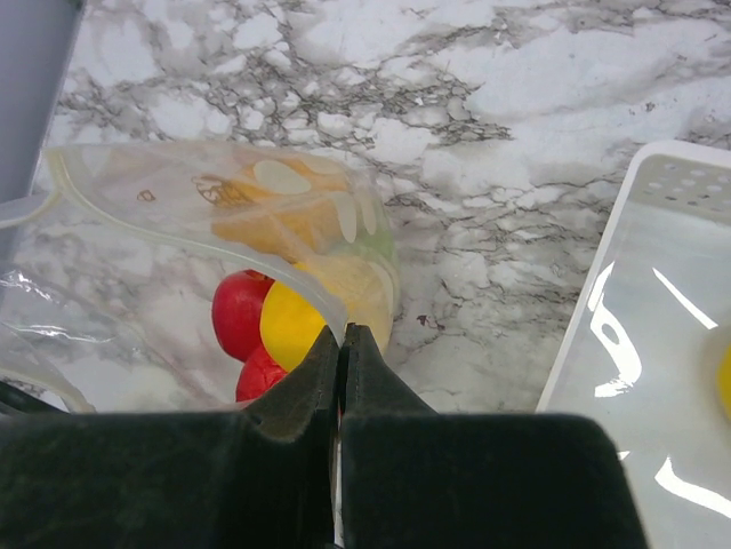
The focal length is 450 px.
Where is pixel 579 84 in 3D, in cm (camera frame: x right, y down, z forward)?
(17.3, -15.9, 36.4)

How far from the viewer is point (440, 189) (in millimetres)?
391

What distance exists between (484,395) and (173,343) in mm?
314

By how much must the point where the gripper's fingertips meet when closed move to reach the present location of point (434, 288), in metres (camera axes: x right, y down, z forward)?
(0.062, -0.010, 0.235)

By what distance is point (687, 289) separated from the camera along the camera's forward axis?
1.059 feet

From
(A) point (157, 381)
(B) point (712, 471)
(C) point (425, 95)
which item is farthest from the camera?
(A) point (157, 381)

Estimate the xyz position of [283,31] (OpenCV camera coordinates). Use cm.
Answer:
(-8.8, -25.5, 45.9)

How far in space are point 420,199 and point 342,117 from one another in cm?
11.6

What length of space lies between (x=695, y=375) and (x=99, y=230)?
588 millimetres

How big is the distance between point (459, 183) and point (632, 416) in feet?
0.74

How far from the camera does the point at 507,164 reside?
375mm

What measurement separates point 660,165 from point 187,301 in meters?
0.42

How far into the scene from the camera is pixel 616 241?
0.34 m

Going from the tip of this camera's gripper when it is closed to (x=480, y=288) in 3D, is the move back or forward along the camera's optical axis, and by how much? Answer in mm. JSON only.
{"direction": "forward", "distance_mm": 223}

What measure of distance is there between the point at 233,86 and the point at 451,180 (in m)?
0.26

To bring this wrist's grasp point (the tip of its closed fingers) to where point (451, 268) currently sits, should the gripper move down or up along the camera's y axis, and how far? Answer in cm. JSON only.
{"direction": "up", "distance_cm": 2.8}

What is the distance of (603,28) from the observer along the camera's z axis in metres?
0.36

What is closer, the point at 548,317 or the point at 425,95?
the point at 548,317

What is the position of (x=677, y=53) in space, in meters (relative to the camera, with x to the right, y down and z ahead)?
(0.240, -0.175, 0.344)

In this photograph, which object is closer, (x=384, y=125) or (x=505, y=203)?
(x=505, y=203)

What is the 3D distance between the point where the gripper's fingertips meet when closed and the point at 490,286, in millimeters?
245

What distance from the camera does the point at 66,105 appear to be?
54.8 cm

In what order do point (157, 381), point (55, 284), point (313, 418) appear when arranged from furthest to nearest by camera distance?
point (55, 284) → point (157, 381) → point (313, 418)

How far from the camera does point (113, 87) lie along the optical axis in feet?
1.73

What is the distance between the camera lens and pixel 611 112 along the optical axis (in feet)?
1.16

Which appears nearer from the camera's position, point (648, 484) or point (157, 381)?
point (648, 484)

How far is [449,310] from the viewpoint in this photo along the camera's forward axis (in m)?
0.38
